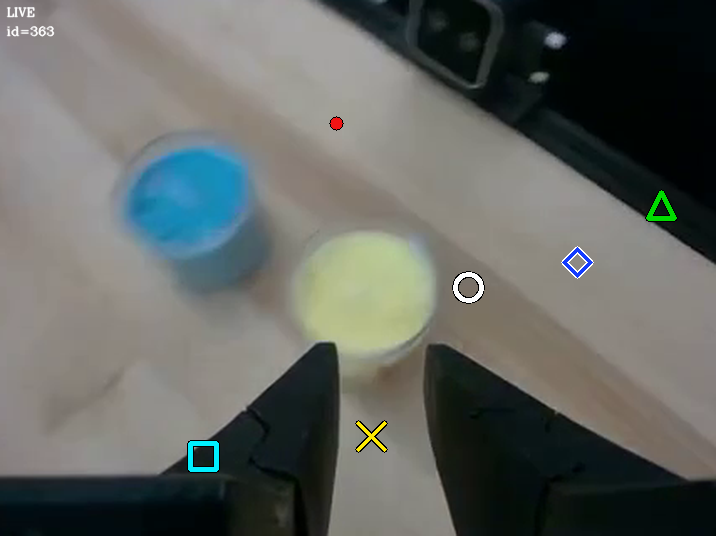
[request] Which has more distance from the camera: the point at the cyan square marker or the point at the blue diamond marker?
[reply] the point at the blue diamond marker
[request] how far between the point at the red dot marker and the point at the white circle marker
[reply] 0.104 m
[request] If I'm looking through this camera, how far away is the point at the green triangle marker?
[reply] 0.238 m
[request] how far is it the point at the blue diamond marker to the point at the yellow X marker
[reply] 0.112 m
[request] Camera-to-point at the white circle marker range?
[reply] 0.226 m
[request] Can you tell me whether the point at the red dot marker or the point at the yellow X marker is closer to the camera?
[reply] the point at the yellow X marker
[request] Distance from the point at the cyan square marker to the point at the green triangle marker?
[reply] 0.236 m
